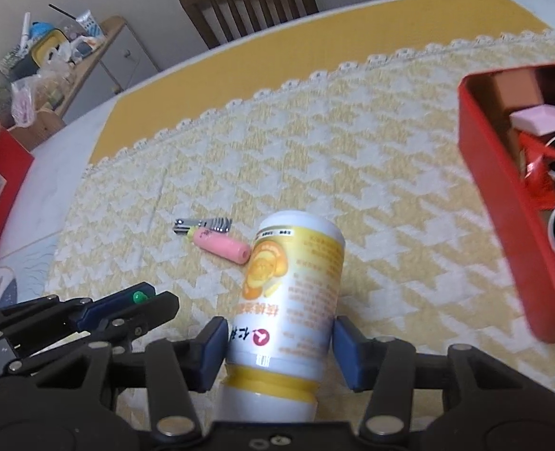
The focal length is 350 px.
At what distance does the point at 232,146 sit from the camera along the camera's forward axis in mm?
365

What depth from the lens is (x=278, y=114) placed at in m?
0.37

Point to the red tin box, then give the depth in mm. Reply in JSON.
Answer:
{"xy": [522, 221], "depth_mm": 160}

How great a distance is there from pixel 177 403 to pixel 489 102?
0.950ft

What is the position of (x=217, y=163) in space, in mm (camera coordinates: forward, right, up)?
(359, -62, 64)

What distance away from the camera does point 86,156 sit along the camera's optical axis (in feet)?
1.66

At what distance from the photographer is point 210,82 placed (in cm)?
46.9

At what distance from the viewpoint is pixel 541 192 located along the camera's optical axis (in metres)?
0.20

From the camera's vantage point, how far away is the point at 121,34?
37.90 inches

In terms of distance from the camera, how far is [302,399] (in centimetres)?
11.6

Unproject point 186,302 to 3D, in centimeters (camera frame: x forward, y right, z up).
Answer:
(27.7, -7.4, -6.2)

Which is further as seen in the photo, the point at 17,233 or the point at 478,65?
the point at 17,233

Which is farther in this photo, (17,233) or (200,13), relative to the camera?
(200,13)

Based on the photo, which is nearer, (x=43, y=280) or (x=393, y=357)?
(x=393, y=357)

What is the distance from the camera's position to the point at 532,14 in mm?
334

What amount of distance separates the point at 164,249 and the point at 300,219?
0.21 meters

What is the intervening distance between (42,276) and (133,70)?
33.78 inches

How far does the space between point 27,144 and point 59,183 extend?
0.28m
